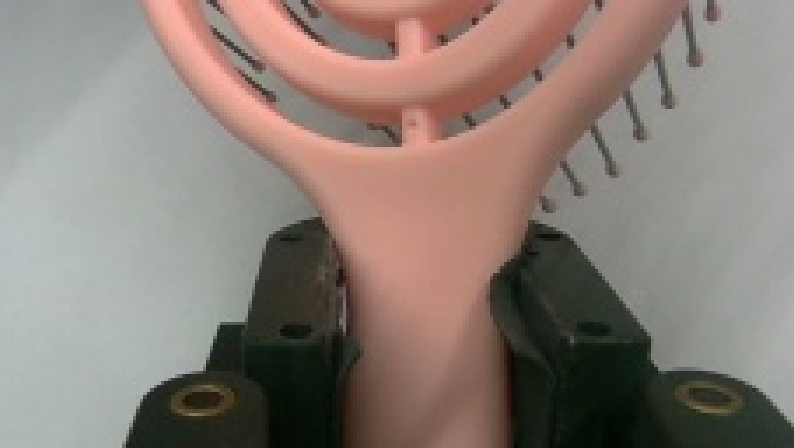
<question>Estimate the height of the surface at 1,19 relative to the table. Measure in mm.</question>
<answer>0 mm</answer>
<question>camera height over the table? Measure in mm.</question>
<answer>119 mm</answer>
